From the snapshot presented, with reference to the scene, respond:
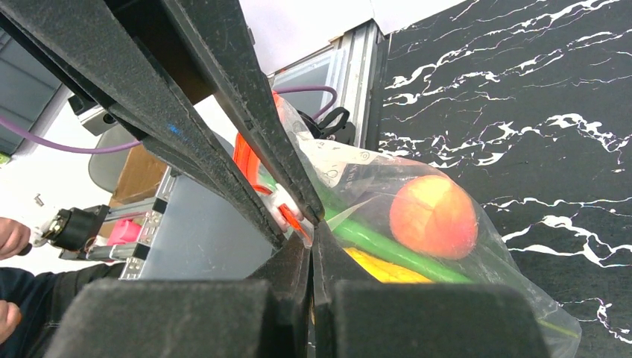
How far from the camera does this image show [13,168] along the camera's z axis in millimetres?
1663

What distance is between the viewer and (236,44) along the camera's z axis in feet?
0.296

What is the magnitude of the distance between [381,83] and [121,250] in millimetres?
655

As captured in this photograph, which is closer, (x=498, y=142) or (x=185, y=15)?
(x=185, y=15)

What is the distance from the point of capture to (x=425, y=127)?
16.13 inches

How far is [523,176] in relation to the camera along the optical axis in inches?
12.33

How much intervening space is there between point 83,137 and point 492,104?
2.076 meters

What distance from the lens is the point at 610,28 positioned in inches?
12.92

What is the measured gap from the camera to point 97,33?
77 millimetres

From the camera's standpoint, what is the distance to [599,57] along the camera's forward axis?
12.65 inches

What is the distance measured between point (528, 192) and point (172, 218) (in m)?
0.651

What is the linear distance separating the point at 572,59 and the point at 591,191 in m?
0.155

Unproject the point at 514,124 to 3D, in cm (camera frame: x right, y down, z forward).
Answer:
(21.1, -6.2, 34.2)

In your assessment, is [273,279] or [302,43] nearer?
[273,279]

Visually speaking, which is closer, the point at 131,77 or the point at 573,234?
the point at 131,77

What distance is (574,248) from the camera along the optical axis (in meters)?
0.264

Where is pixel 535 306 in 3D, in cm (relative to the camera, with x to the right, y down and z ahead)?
(17.7, 10.1, 25.8)
